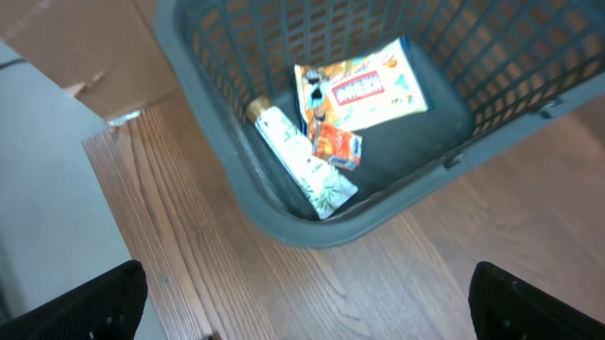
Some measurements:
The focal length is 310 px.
the small orange carton at (x=338, y=143) distance from fingertips: 0.389 m
